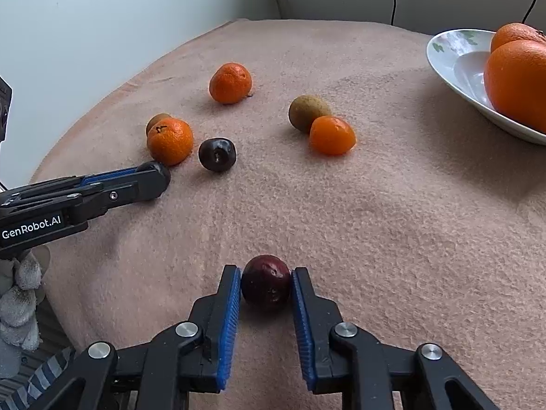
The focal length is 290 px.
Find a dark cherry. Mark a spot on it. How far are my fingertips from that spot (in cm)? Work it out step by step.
Where the fingertips would meet: at (263, 281), depth ≈ 12.9 cm
Dark cherry: at (266, 277), depth ≈ 11.4 cm
Forward = object depth - fingertip depth = 11.4 - 12.9 = -1.5 cm
Right of the fingertips ≈ 0.1 cm
Down from the fingertips ≈ -0.6 cm
Straight-line distance = √(forward² + right² + down²) = √((-1.5)² + 0.1² + (-0.6)²) = 1.6 cm
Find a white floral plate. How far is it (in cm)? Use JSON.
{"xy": [457, 54], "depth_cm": 18.6}
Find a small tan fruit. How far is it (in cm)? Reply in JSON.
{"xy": [307, 107], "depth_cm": 18.3}
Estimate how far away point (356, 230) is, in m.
0.137
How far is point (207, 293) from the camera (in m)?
0.137
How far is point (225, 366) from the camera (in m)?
0.070
